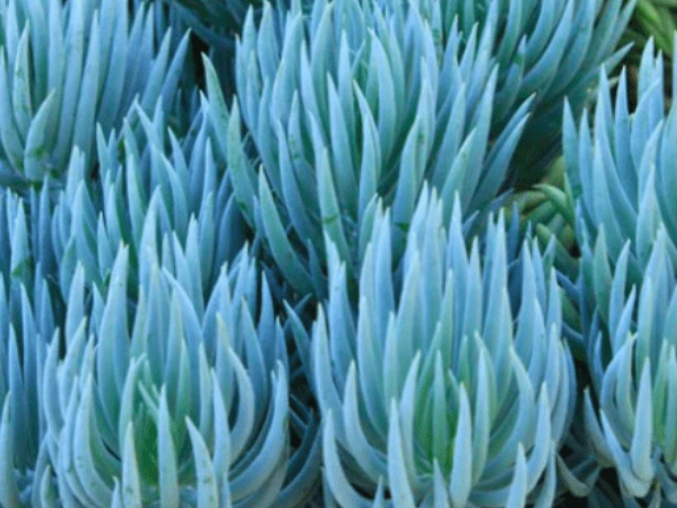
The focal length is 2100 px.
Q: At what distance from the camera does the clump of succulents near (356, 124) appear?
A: 96.2 cm
